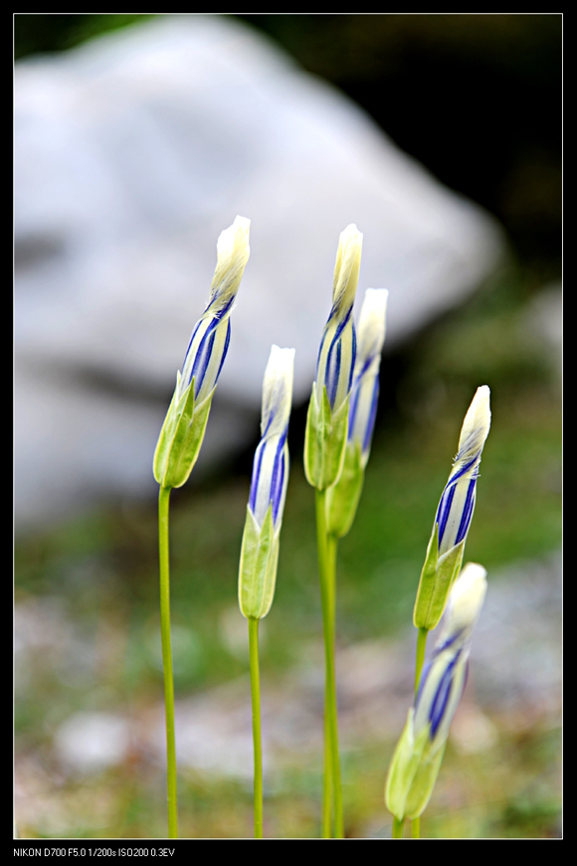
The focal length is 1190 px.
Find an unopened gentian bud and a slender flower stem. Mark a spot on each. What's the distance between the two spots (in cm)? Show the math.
Unopened gentian bud: at (267, 489), depth: about 20.0 cm
Slender flower stem: at (167, 656), depth: about 19.1 cm
Offset across the image: about 3.1 cm
Depth offset = 20.0 - 19.1 = 0.9 cm
Distance = sqrt(offset across the image^2 + depth offset^2) = sqrt(3.1^2 + 0.9^2) = 3.2 cm
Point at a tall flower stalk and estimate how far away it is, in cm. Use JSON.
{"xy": [188, 440], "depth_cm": 19.5}
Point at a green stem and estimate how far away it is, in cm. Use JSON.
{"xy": [328, 672], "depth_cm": 19.9}
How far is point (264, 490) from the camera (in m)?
0.200
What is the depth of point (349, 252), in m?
0.190
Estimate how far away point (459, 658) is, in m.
0.171
